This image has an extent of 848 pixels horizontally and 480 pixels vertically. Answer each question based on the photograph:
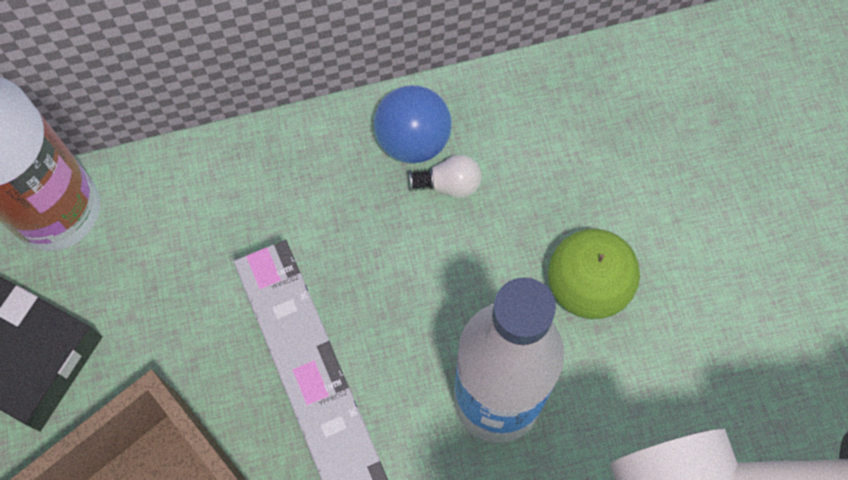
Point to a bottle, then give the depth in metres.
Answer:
[508,362], 0.558 metres

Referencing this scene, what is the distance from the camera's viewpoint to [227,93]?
1.17 metres

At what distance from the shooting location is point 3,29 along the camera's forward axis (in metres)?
0.96

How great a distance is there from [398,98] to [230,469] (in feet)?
0.92

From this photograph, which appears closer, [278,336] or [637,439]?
[278,336]

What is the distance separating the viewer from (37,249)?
769 mm

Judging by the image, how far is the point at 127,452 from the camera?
0.72 metres

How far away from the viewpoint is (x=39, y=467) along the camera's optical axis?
25.31 inches

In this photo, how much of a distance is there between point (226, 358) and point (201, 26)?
0.42m

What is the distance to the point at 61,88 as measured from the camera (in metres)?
1.08

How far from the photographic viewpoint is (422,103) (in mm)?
745

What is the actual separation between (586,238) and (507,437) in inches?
5.64

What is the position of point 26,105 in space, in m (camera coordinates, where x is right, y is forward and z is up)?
(-0.244, 0.648, 0.082)

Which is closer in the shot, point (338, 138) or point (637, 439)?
point (637, 439)

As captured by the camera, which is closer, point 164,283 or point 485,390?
point 485,390

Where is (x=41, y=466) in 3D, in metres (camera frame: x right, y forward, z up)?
(-0.233, 0.643, -0.138)

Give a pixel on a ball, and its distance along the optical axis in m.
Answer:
[412,124], 0.742 m

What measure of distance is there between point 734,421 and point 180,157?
1.451 feet

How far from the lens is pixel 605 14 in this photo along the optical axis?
1233 mm
